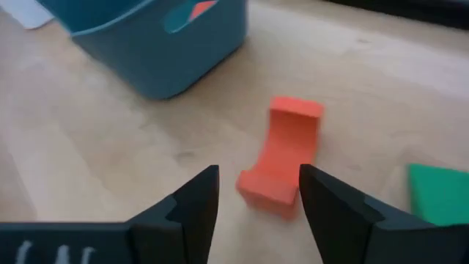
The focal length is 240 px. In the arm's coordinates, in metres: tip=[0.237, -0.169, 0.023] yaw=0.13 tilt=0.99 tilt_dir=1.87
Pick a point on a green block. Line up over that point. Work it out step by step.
Green block: at (440, 192)
Where the gripper would land: (259, 179)
Offset right in the image: about 0.082 m
Offset up in the image: about -0.007 m
Image right, in the arm's axes = (cos(yaw), sin(yaw)) = (cos(0.13), sin(0.13)) = (0.992, 0.130)
Image up, in the arm's axes = (-sin(yaw), cos(yaw)) = (-0.130, 0.992)
Move = offset right * image right + offset up * image up = 0.082 * (0.992, 0.130) + (-0.007) * (-0.130, 0.992) = (0.082, 0.004) m
Goal = tip + move = (0.237, -0.169) + (0.082, 0.004) = (0.319, -0.165) m
Distance to move = sqrt(0.082^2 + 0.004^2) = 0.082 m
Lined up before moving (within 0.02 m)? 0.082 >= 0.02, so no
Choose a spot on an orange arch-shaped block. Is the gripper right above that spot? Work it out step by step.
Orange arch-shaped block: at (282, 163)
Where the gripper would land: (259, 179)
Offset right in the image: about 0.011 m
Offset up in the image: about 0.017 m
Image right, in the arm's axes = (cos(yaw), sin(yaw)) = (cos(0.13), sin(0.13)) = (0.992, 0.130)
Image up, in the arm's axes = (-sin(yaw), cos(yaw)) = (-0.130, 0.992)
Move = offset right * image right + offset up * image up = 0.011 * (0.992, 0.130) + 0.017 * (-0.130, 0.992) = (0.009, 0.018) m
Goal = tip + move = (0.237, -0.169) + (0.009, 0.018) = (0.246, -0.151) m
Distance to move = sqrt(0.009^2 + 0.018^2) = 0.02012 m
Lined up (within 0.02 m)? 0.02012 >= 0.02, so no
